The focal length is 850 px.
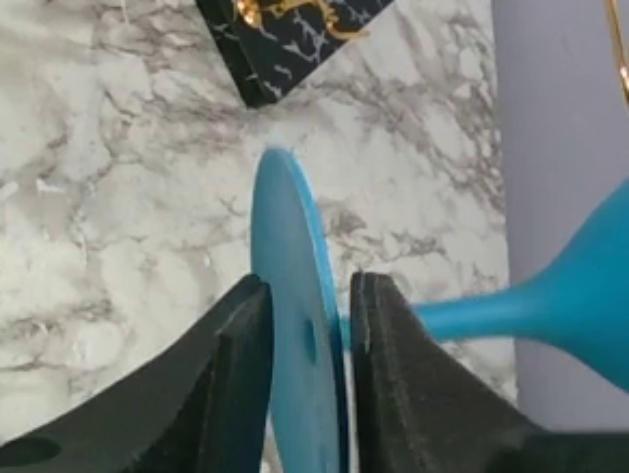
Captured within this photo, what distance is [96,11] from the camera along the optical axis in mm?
515

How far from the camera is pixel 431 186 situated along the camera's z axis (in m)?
0.84

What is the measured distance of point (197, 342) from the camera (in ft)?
0.36

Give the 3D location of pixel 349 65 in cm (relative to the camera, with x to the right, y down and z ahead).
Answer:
(3.1, -15.1, 74.0)

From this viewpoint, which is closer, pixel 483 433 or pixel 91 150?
pixel 483 433

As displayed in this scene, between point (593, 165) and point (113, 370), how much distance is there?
0.64 metres

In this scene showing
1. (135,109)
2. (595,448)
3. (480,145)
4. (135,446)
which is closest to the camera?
(595,448)

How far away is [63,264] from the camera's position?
0.48 m

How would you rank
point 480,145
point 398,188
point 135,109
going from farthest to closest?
point 480,145, point 398,188, point 135,109

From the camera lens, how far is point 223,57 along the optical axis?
23.81 inches

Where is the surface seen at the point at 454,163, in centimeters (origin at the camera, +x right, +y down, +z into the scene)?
(14.8, -7.8, 88.6)

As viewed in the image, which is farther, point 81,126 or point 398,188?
point 398,188

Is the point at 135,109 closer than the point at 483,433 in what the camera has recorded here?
No

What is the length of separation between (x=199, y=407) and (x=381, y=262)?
0.66m

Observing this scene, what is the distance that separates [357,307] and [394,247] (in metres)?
0.64

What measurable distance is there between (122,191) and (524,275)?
58.8 cm

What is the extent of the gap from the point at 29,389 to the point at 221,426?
39.8 cm

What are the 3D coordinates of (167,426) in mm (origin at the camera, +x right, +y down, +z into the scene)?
(-14, 18, 83)

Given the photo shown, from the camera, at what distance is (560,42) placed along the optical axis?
99.5 cm

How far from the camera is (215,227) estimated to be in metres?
0.58

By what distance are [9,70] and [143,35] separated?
10.7 cm

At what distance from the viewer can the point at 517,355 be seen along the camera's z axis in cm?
97.0

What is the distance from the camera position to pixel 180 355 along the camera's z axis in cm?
10.5
